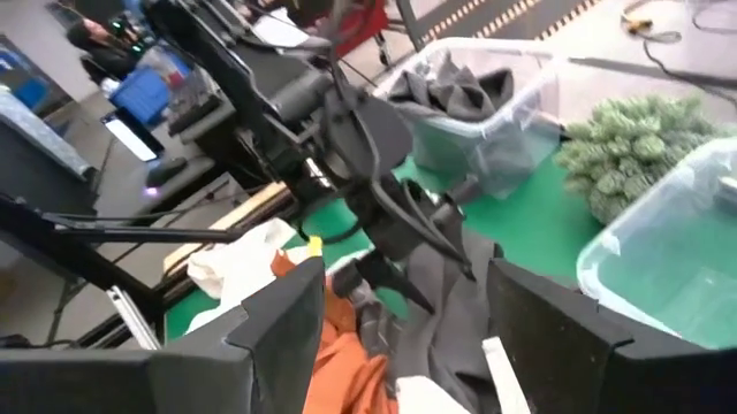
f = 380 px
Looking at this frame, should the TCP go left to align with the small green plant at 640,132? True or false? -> False
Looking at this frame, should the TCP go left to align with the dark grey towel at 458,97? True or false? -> False
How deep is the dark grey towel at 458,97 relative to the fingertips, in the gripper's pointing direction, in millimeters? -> 407
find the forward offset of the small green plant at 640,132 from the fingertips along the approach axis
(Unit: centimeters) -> 26.8
